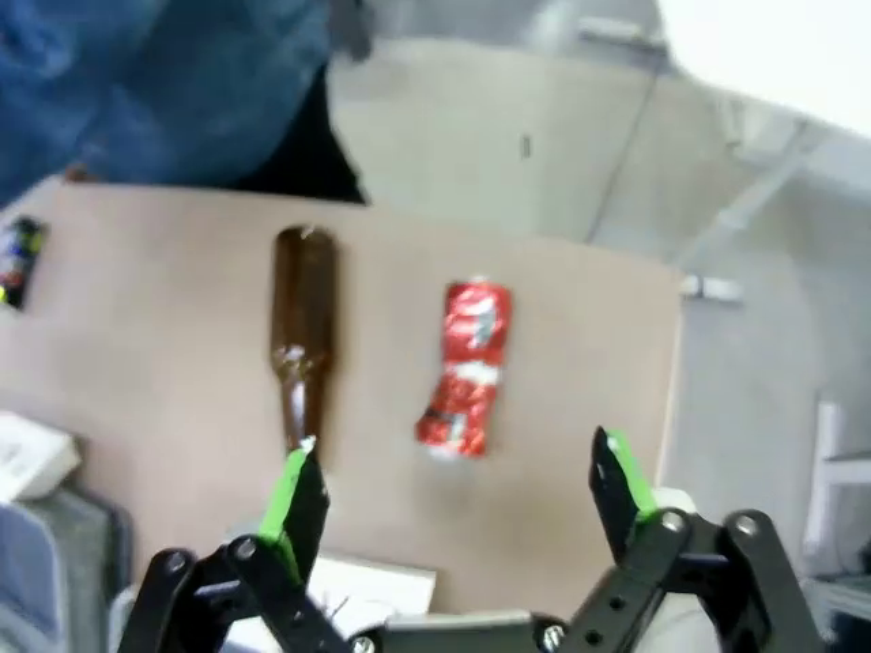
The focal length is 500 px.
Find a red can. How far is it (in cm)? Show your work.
Pixel: (464, 366)
Endpoints: (443, 363), (502, 375)
Size in the image = √((502 - 443)² + (375 - 363)²) = 60 px
True size ≈ 4.3 cm
Distance = focal length · true size / size in the image = 500 · 4.3 / 60 = 35.8 cm
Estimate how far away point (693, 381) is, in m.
1.223
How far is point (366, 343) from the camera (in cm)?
39.6
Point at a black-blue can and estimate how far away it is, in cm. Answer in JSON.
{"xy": [19, 263], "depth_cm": 40.8}
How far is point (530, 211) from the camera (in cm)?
133.2
